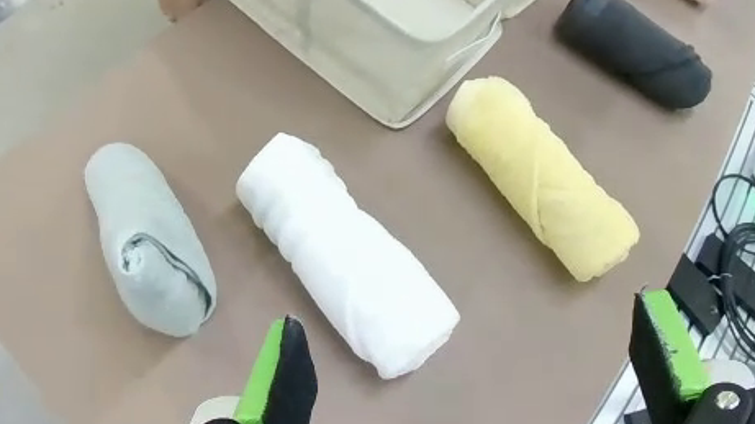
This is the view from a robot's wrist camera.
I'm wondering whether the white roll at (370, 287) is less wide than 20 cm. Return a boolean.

True

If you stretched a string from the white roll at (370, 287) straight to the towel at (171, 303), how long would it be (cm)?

16.3 cm.

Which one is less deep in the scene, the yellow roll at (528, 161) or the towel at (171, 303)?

The towel.

